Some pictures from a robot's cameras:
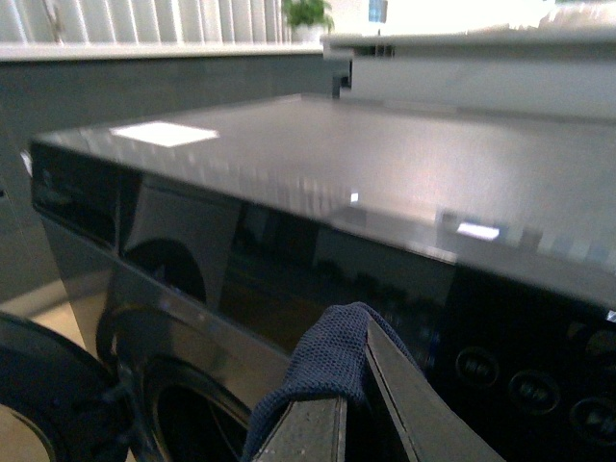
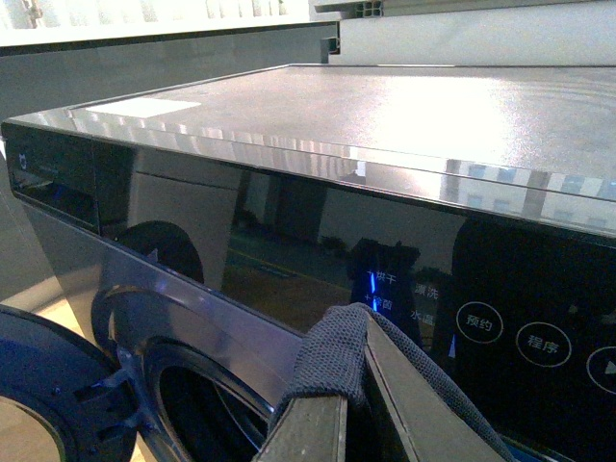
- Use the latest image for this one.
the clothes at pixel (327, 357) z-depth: 3 inches
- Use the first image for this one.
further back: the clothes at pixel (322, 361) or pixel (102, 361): pixel (102, 361)
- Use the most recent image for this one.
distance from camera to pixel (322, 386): 3 inches
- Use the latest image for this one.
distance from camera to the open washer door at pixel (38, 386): 18 inches
